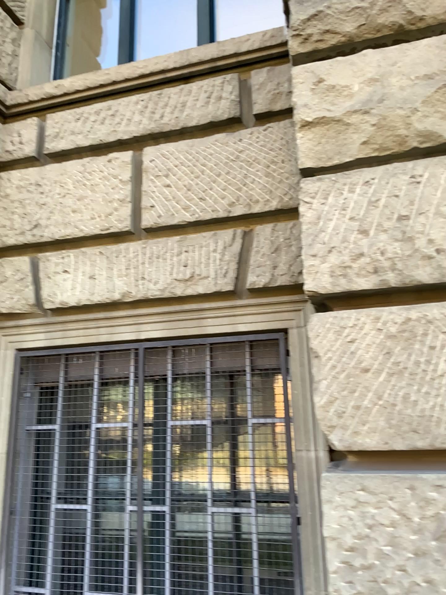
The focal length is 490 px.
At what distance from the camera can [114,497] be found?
7.47 ft

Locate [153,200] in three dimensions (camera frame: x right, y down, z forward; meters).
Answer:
(-0.34, -0.45, 2.41)

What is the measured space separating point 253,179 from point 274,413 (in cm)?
106

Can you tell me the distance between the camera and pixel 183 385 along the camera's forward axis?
7.60ft

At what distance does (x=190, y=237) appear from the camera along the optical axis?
7.64ft

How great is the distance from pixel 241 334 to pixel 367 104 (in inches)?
42.7

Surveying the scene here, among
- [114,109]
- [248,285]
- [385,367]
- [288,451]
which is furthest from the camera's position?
[114,109]

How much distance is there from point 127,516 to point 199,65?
86.5 inches

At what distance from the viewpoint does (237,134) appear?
2.37m

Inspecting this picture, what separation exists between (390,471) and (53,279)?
70.3 inches

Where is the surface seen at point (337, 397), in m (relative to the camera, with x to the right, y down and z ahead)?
(0.37, 0.34, 1.57)

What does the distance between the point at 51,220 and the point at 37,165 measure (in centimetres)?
37

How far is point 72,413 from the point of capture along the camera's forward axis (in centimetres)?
241

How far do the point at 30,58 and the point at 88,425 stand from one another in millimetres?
2272

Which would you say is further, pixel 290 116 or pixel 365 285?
pixel 290 116

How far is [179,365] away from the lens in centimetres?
236

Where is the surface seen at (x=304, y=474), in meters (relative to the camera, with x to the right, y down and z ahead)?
(0.32, 0.72, 1.94)

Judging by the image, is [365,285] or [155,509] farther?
[155,509]

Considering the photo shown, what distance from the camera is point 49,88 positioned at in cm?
278

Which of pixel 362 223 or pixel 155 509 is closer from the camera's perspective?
pixel 362 223

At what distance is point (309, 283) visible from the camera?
1683mm

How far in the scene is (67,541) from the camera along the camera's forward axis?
228cm

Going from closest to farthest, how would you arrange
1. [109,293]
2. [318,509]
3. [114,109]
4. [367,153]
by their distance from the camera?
[318,509] → [367,153] → [109,293] → [114,109]
